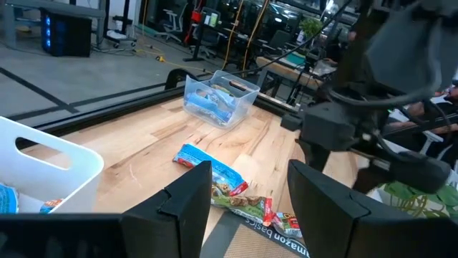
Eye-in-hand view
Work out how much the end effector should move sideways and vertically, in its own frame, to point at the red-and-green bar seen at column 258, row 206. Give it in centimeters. The alignment correction needed for the red-and-green bar seen at column 258, row 206 in the gripper's frame is 2.7 centimeters to the right and 14.8 centimeters down.
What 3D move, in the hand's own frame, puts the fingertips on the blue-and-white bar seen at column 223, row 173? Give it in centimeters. It's 2.1 centimeters to the left, 12.0 centimeters down and 20.5 centimeters forward in the gripper's frame.
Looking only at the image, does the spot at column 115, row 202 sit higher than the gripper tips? No.
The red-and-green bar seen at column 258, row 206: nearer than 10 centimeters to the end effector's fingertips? No.
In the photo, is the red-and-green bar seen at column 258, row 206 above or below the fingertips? The red-and-green bar seen at column 258, row 206 appears below the fingertips in the photo.
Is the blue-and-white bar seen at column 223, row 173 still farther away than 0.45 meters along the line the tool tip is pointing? No.
